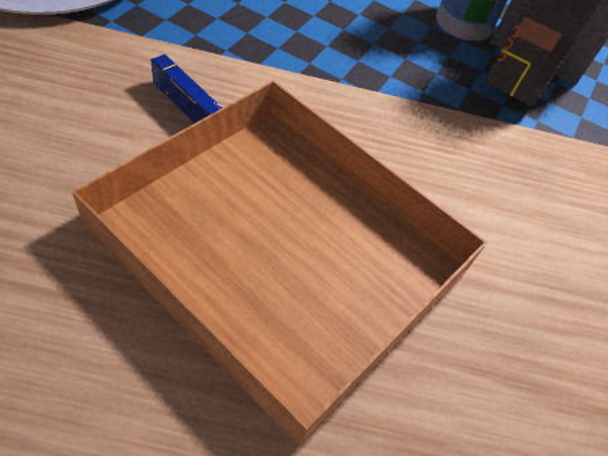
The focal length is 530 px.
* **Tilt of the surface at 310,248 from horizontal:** 0°
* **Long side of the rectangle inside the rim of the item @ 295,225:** 0.174 m
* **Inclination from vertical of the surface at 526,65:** 22°
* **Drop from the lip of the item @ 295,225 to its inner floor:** 0.027 m
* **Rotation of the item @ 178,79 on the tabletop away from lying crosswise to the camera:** 48°
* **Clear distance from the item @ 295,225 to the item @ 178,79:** 0.005 m
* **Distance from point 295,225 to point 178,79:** 0.132 m
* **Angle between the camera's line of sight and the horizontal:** 53°
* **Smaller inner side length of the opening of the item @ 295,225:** 0.151 m
